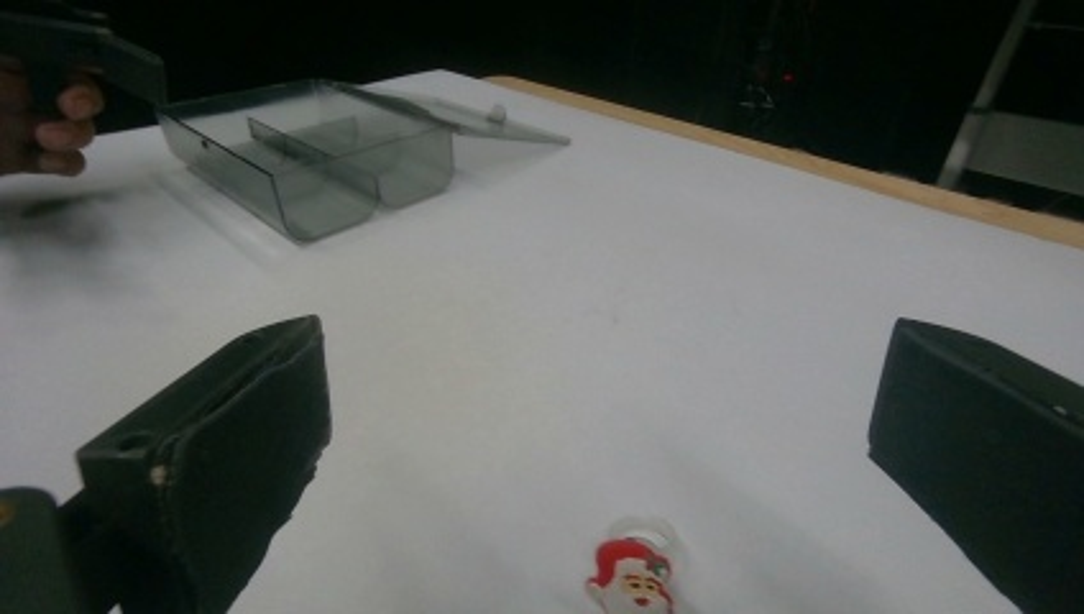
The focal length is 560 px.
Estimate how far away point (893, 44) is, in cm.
120.7
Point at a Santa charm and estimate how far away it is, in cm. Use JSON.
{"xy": [630, 582], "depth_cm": 14.4}
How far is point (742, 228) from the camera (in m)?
0.339
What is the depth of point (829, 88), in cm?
133.8
